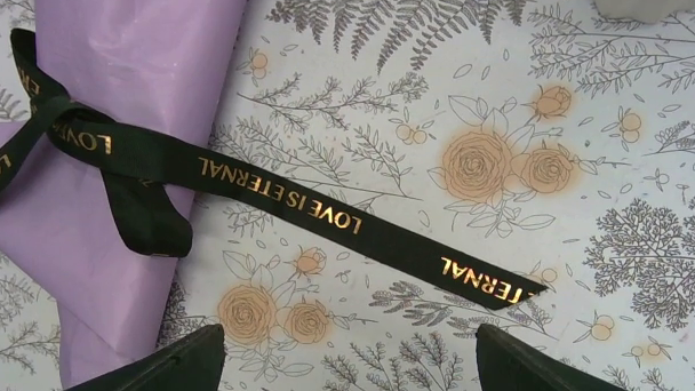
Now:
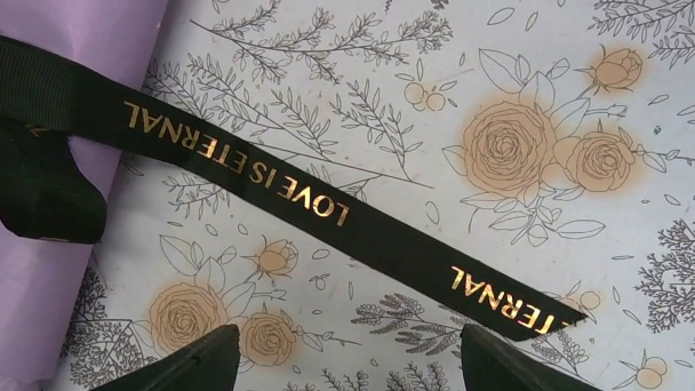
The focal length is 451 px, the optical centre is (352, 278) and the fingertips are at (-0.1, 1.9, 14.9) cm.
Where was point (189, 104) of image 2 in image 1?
[239, 153]
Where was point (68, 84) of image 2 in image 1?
[161, 149]
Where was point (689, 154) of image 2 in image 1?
[613, 160]
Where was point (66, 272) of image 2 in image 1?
[162, 282]
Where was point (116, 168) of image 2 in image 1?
[191, 204]
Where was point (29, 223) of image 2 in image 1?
[146, 245]
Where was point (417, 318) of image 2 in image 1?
[419, 298]
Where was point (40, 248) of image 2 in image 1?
[147, 264]
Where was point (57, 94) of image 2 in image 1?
[155, 157]
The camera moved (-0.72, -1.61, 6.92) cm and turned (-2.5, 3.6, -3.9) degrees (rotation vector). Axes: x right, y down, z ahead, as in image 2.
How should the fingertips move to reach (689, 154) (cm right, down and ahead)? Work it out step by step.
In image 1: (613, 160)
Lens distortion: small
Without the rotation = (613, 160) rotated by (2.5, -3.6, 3.9) degrees = (587, 160)
Parallax in x = 587 − 689 = -102 px
Pixels from centre = 587 − 352 = 235 px
Depth = (focal length × move right − pixels from centre × move ahead) / parallax = (451 × (-0.72) − 235 × 6.92) / (-102) = (-324.72 − 1626.2) / (-102) = -1950.92 / (-102) = 19.1 cm
Right of the camera ≈ 14.5 cm
Down from the camera ≈ -5.3 cm
From the fingertips = (right, down, depth) − fingertips = (14.5, -5.3, 19.1) − (-0.1, 1.9, 14.9) = (14.6, -7.2, 4.2) cm
Is that point where the fingertips would close? no
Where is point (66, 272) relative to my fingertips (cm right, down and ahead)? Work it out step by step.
In image 1: (162, 282)
Lens distortion: small
Without the rotation = (162, 282) rotated by (2.5, -3.6, 3.9) degrees = (128, 248)
Parallax in x = 128 − 66 = 62 px
Pixels from centre = 128 − 352 = -224 px
Depth = (focal length × move right − pixels from centre × move ahead) / parallax = (451 × (-0.72) − (-224) × 6.92) / 62 = (-324.72 − (-1550.08)) / 62 = 1225.36 / 62 = 19.8 cm
Right of the camera = (x − centre x) × depth / focal length = (66 − 352) × 19.8 / 451 = -12.6 cm
Down from the camera = (y − centre y) × depth / focal length = (272 − 278) × 19.8 / 451 = -0.3 cm
From the fingertips = (right, down, depth) − fingertips = (-12.6, -0.3, 19.8) − (-0.1, 1.9, 14.9) = (-12.5, -2.2, 4.9) cm
Is that point where the fingertips would close? no
